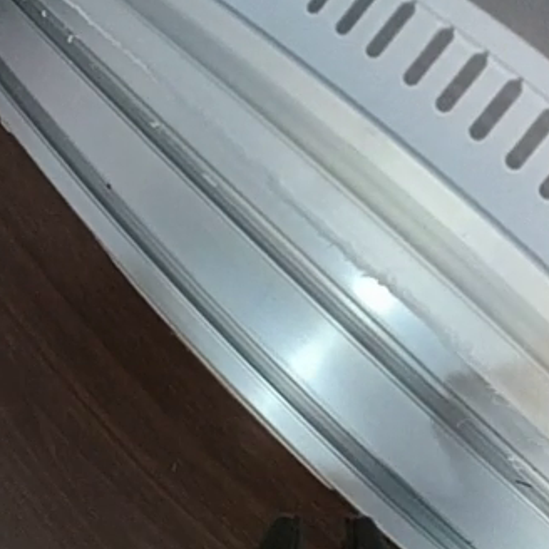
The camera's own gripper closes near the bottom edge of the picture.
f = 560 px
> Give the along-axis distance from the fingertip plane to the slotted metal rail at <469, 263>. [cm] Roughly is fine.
approx. 6 cm
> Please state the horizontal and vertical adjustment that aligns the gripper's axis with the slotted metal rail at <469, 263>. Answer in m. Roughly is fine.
right: 0.04 m / up: 0.03 m
